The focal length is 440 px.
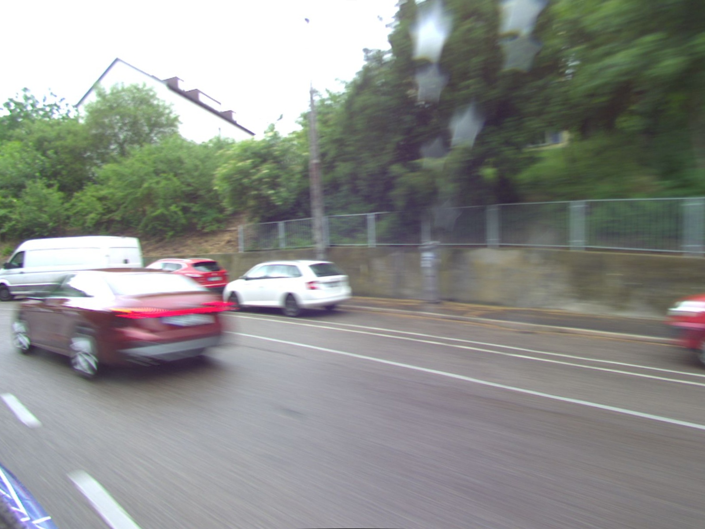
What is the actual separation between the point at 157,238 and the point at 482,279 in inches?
753

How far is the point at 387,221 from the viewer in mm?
16380

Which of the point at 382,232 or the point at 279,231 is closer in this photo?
the point at 382,232

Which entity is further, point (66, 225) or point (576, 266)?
point (66, 225)

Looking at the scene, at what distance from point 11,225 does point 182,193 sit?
35.5 feet

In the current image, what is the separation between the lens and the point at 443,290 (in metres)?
13.1

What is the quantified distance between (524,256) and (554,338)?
13.1ft

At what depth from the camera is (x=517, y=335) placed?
27.0 ft

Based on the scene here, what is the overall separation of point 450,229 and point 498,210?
1612 mm

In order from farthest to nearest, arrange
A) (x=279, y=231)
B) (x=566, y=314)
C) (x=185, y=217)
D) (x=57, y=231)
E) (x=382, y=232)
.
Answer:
(x=57, y=231) → (x=185, y=217) → (x=279, y=231) → (x=382, y=232) → (x=566, y=314)

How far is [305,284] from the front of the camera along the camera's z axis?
11318mm

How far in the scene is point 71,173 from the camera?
29.2m

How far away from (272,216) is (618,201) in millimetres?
12683

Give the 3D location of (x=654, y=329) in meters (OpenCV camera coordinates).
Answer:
(5.51, 1.15, 8.00)

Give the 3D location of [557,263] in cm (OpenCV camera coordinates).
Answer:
(506, -3, 1083)

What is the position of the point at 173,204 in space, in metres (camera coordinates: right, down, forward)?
(-9.64, -3.15, 23.81)

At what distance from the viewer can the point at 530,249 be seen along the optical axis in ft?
37.5

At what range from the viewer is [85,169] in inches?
1133

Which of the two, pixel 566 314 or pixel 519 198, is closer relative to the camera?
pixel 566 314

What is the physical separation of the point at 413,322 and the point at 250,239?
42.3ft

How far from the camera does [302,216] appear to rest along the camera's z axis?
1926cm

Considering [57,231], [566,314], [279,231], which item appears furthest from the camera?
[57,231]

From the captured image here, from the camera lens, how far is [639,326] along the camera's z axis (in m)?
8.27
